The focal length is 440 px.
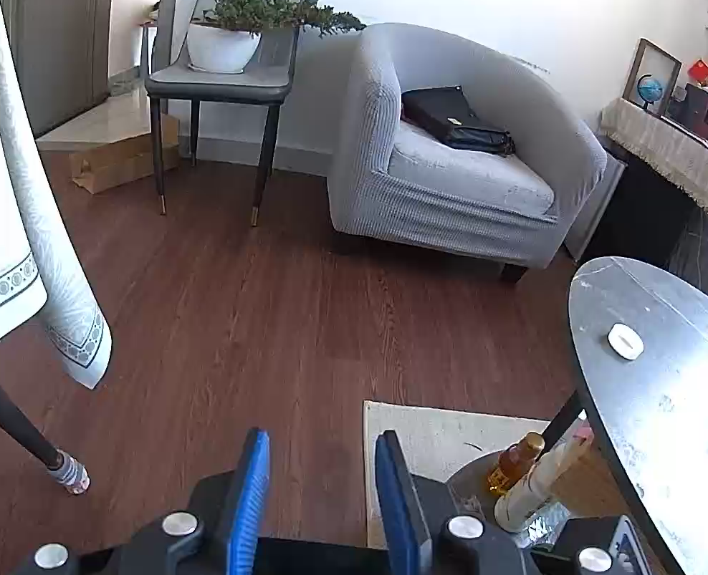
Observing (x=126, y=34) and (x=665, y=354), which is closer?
(x=665, y=354)

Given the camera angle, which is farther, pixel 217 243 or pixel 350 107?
pixel 217 243

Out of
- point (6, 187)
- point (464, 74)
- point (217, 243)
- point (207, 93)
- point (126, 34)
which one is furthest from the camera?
point (126, 34)

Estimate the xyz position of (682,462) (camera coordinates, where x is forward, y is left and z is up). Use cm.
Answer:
(21.8, -22.5, -10.9)

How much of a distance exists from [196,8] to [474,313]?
1332mm

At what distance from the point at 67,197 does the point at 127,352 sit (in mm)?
812

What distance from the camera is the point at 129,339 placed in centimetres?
85.3

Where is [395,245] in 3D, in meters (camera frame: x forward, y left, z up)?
(1.391, -0.133, 0.132)

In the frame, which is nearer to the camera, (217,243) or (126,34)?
(217,243)

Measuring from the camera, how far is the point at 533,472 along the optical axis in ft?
1.686

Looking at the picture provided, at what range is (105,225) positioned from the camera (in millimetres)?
1171

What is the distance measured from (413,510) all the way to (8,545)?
74.9 cm

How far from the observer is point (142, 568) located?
0.190 ft

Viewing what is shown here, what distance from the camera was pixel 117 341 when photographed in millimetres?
841

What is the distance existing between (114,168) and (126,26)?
1.675m

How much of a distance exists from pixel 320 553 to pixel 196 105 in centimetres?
149.8

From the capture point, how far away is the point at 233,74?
116.8 centimetres

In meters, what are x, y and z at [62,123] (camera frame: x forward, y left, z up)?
(1.847, 1.511, 0.919)

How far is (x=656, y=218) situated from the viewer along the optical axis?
57.95 inches

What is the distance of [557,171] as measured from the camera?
112.7 cm

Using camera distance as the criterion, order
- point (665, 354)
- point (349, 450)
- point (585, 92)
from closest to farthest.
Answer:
1. point (665, 354)
2. point (349, 450)
3. point (585, 92)

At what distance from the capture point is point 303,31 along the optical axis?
4.389ft
